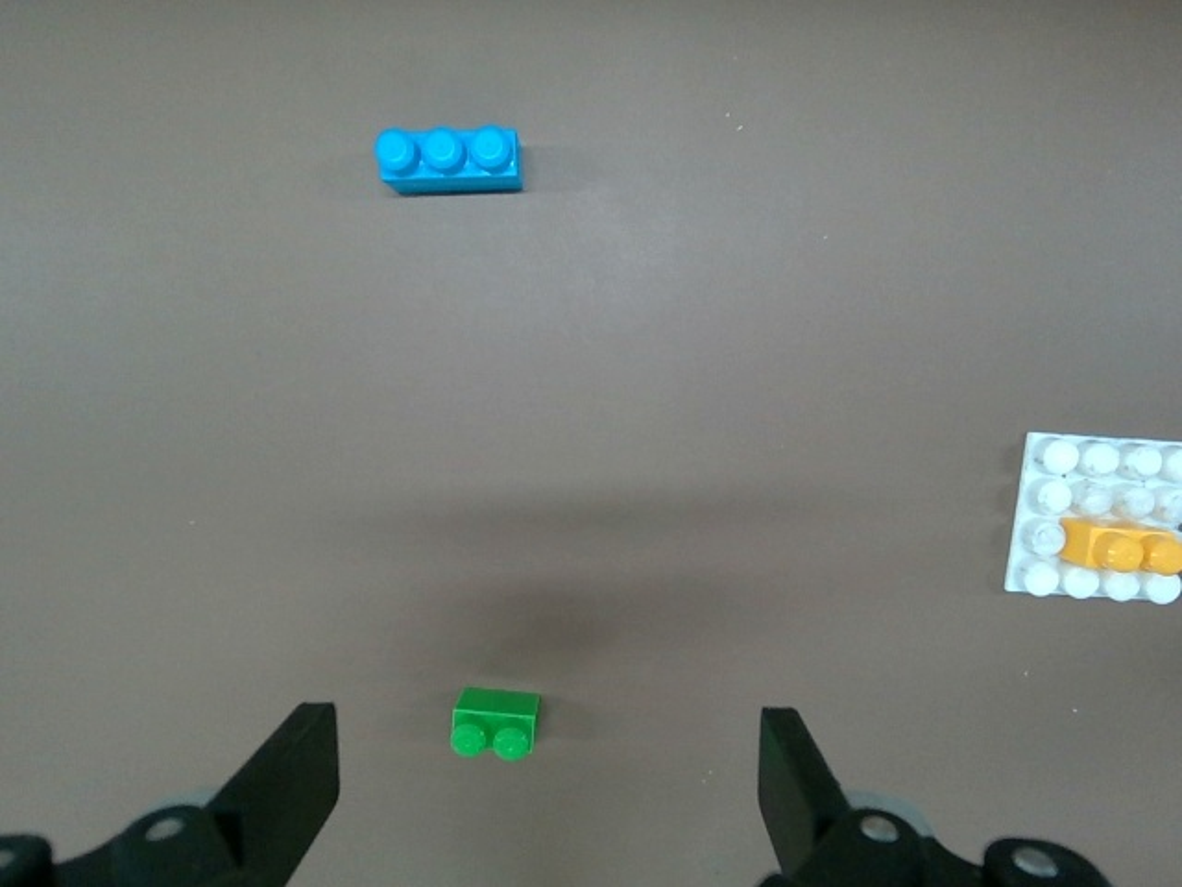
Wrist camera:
> how wide the green brick at (490, 719) is?
[A] 2.5 inches
[B] 5.1 inches
A
> If you measured the blue three-stud brick at (440, 161) with a tape, what would you get along its longest side?
[A] 6.9 inches
[B] 3.7 inches
[C] 23.4 inches
[D] 12.7 inches
B
> how far between the green brick at (490, 719) and the blue three-stud brick at (440, 161)
[A] 15.8 inches
[B] 33.5 inches
[C] 23.0 inches
A
